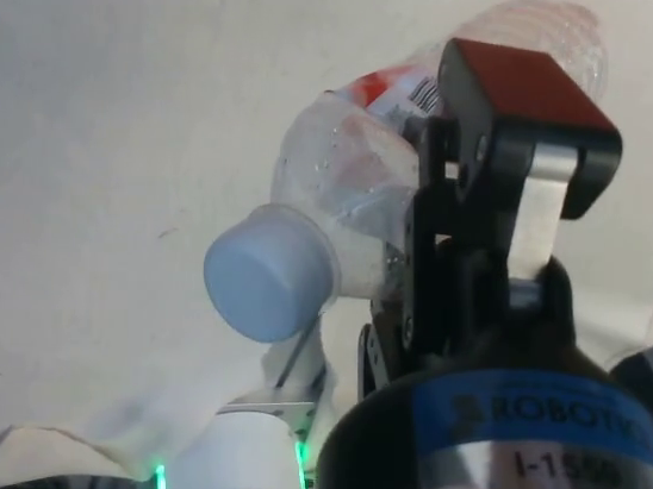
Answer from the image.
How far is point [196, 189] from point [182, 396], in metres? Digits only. 0.267
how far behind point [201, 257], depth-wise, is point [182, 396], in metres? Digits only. 0.131
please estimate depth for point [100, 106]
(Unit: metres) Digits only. 0.453
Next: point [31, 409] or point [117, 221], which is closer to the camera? point [117, 221]
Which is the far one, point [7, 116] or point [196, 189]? point [196, 189]
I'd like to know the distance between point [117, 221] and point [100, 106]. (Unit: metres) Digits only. 0.100
